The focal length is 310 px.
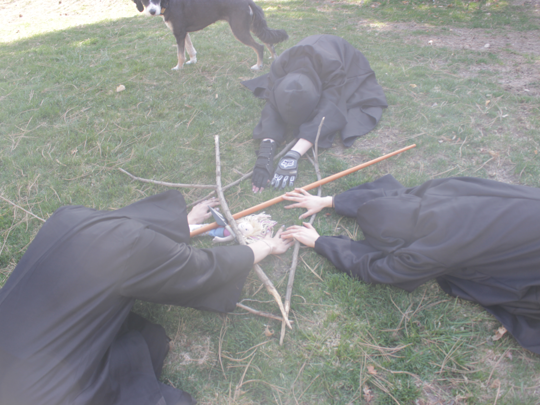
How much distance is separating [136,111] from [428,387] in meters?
4.29

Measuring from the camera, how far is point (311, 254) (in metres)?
2.57

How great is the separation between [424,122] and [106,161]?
3670 mm

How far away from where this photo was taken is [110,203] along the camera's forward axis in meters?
3.13

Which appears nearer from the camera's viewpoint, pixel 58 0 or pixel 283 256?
pixel 283 256

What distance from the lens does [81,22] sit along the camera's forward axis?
7507 millimetres

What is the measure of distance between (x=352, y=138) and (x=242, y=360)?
255cm

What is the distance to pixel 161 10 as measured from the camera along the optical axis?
14.3 feet

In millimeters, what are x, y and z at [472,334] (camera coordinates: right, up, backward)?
(1346, -880, -2038)

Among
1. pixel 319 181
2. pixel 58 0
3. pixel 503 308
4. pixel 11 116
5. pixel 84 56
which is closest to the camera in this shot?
pixel 503 308

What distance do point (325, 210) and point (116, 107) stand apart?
10.7 feet

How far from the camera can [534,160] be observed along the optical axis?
3.04 meters

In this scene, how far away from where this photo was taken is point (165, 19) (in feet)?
15.0

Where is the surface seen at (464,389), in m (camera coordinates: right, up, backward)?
(1.16, -1.12, -1.83)

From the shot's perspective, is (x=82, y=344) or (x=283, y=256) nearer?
(x=82, y=344)

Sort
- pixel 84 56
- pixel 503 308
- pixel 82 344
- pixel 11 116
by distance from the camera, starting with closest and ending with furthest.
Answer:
1. pixel 82 344
2. pixel 503 308
3. pixel 11 116
4. pixel 84 56

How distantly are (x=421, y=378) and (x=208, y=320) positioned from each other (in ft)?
4.78

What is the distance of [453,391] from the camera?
6.03 ft

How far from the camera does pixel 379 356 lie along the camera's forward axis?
2.00 metres

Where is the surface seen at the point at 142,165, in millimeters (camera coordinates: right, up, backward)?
(-1376, 402, -3449)

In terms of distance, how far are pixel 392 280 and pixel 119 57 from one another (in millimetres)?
5707

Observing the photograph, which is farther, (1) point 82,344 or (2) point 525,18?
(2) point 525,18

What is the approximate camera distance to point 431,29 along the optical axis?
5749 millimetres
